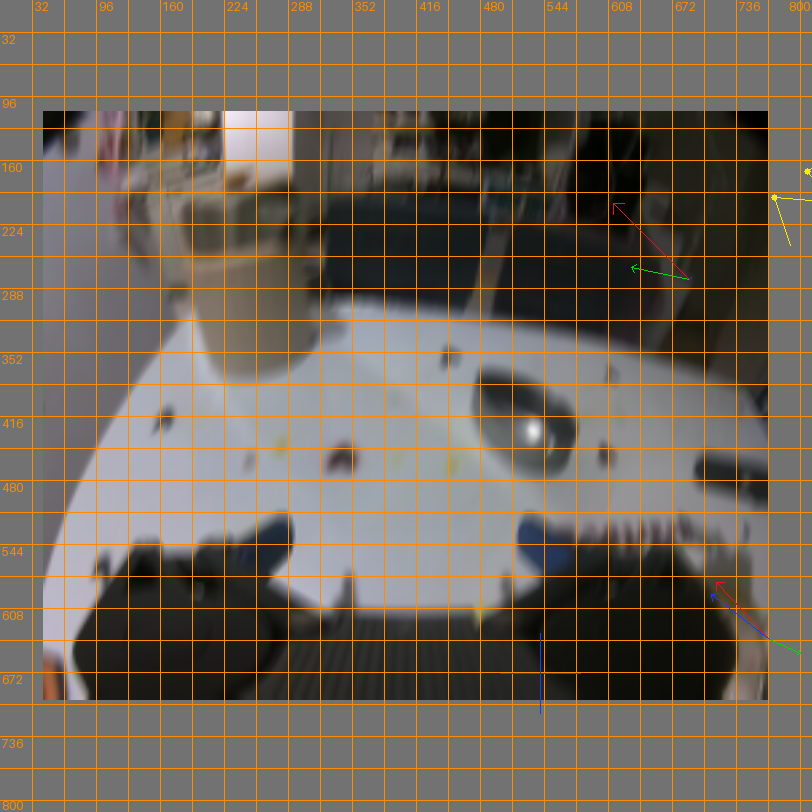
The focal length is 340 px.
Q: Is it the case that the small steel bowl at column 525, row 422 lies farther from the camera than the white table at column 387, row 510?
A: yes
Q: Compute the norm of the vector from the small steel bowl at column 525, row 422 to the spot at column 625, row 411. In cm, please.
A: 17.5
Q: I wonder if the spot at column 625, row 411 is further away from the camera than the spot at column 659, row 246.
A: no
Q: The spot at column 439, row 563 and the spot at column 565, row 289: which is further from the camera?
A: spot at column 565, row 289
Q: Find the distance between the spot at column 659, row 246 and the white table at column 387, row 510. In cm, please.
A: 222.7
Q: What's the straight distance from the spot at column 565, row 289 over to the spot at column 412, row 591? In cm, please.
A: 80.4
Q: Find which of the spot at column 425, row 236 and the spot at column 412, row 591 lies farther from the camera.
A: spot at column 425, row 236
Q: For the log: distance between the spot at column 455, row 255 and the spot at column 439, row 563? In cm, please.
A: 69.4
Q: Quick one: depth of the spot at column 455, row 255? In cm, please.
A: 69.4
